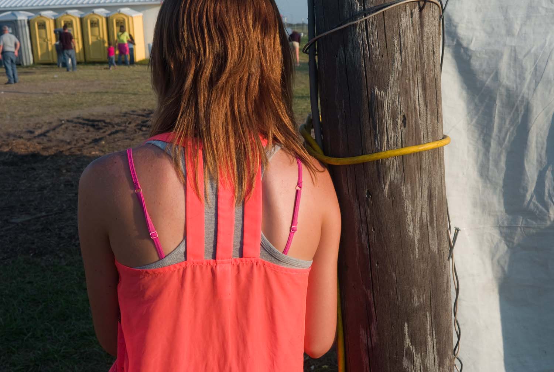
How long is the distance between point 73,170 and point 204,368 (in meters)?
6.16

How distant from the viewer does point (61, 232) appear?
5035 mm

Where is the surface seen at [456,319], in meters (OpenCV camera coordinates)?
(0.69, 0.52, 1.98)

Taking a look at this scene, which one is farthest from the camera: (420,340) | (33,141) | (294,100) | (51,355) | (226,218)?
(294,100)

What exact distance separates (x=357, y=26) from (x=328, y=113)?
0.88 feet

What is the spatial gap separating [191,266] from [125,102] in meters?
12.1

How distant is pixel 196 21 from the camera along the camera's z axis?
1298 mm

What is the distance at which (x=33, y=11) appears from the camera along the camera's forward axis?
26.3 meters

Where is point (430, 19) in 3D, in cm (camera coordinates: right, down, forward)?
(44, -48, 148)

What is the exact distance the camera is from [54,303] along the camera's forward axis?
12.6 feet

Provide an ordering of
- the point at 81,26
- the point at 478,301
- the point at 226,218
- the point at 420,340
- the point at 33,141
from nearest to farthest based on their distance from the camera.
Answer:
the point at 226,218, the point at 420,340, the point at 478,301, the point at 33,141, the point at 81,26

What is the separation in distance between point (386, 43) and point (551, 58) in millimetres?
888

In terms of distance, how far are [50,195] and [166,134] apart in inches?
207

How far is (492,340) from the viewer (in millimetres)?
2152

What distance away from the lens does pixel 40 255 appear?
4574 millimetres

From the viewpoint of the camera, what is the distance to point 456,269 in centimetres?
213

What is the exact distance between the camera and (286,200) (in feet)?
4.49

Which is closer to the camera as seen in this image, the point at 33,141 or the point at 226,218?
the point at 226,218

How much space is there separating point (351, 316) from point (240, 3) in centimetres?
103

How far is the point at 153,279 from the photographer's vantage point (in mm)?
1336

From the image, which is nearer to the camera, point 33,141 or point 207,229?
point 207,229

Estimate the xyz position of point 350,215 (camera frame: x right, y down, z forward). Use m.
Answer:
(0.23, 0.09, 1.58)

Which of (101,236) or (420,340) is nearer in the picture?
(101,236)
